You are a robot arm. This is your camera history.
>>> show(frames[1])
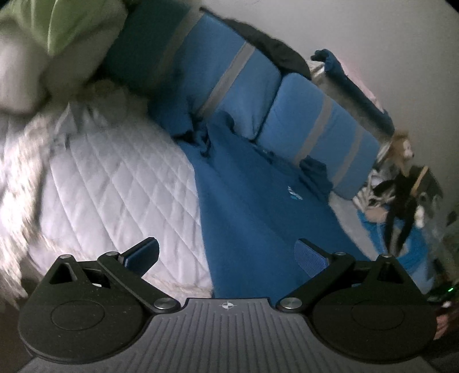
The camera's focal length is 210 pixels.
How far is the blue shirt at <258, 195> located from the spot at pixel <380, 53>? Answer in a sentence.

The segment joining the blue shirt at <258, 195> and the spot at pixel <380, 53> has a length of 114.7cm.

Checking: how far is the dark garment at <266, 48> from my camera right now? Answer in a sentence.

The dark garment at <266, 48> appears at a camera distance of 59.2cm.

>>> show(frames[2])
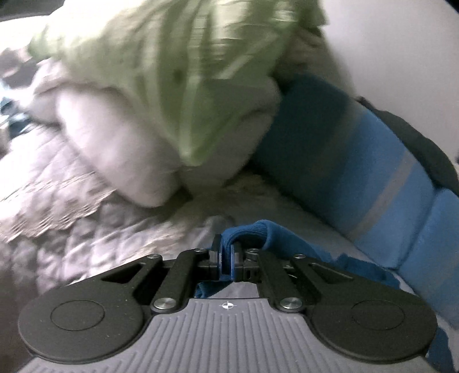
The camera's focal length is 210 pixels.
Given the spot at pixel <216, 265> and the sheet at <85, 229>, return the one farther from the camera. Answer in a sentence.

Comparing the sheet at <85, 229> and the spot at pixel <216, 265>, the more distant object is the sheet at <85, 229>.

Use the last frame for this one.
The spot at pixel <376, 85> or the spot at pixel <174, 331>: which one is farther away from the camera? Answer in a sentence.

Comparing how far the spot at pixel <376, 85> and the spot at pixel <174, 331> are from the camera, the farther is the spot at pixel <376, 85>.

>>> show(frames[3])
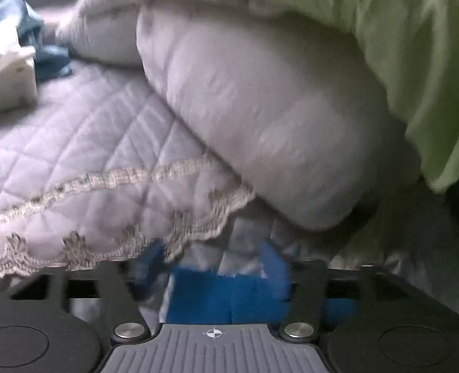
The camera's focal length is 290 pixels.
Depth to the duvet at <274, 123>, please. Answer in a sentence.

Relative to the camera, the duvet at <274, 123> sits at a depth of 21.1cm.

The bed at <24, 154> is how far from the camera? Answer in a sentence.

The bed at <24, 154> sits 20.7cm from the camera.

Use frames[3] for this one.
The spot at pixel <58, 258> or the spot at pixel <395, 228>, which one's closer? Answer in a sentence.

Measured from the camera, the closer of the spot at pixel <395, 228> and the spot at pixel <58, 258> is the spot at pixel <58, 258>.

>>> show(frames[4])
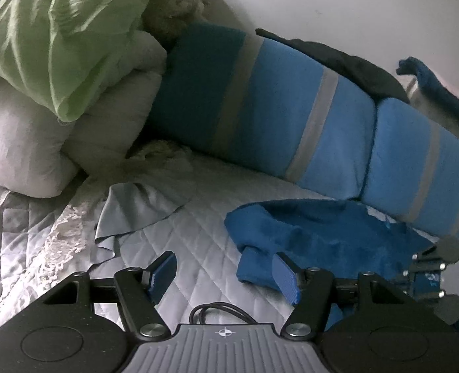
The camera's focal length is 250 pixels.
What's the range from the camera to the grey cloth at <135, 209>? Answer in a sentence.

The camera sees the grey cloth at <135, 209> at a depth of 32.4cm.

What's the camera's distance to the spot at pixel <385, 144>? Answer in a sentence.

The distance between the lens and the spot at pixel <385, 144> is 54.3cm.

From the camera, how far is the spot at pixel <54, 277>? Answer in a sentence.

The spot at pixel <54, 277> sits 19.5cm from the camera.

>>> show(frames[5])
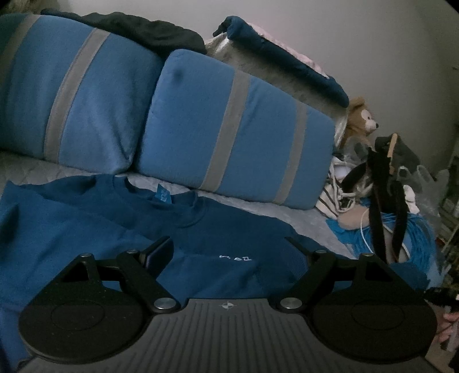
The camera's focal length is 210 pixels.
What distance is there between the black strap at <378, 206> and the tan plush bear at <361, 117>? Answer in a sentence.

Measured in 3D, the distance from the black strap at <378, 206> to the tan plush bear at <361, 117> is 54.0cm.

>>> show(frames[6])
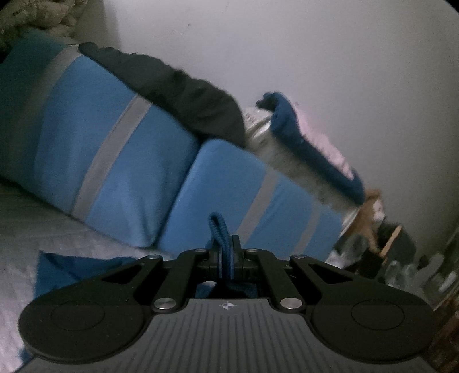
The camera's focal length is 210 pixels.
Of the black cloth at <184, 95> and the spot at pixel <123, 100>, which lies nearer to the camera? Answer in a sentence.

Looking at the black cloth at <184, 95> and the spot at pixel <123, 100>, what sits nearer the lens is the spot at pixel <123, 100>.

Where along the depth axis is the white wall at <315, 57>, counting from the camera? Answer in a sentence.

From the viewpoint of this photo, the white wall at <315, 57> is 65.9cm away.

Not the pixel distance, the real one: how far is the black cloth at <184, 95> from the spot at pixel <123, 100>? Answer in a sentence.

The Euclidean distance from the black cloth at <184, 95> to the spot at pixel <123, 100> measures 15.1cm.

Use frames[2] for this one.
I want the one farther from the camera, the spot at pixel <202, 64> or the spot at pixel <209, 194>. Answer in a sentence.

Checking the spot at pixel <202, 64> against the spot at pixel <209, 194>, the farther from the camera turns out to be the spot at pixel <209, 194>.

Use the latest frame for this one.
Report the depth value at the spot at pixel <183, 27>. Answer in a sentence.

The distance from the camera to the spot at pixel <183, 27> is 54.9cm.

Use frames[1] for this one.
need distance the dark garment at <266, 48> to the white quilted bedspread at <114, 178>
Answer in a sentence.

The distance from the dark garment at <266, 48> to the white quilted bedspread at <114, 178> is 62.9cm.

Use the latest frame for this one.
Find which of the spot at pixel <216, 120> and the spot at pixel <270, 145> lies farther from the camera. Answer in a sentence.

Between the spot at pixel <270, 145> and the spot at pixel <216, 120>, the one that lies farther from the camera is the spot at pixel <270, 145>.

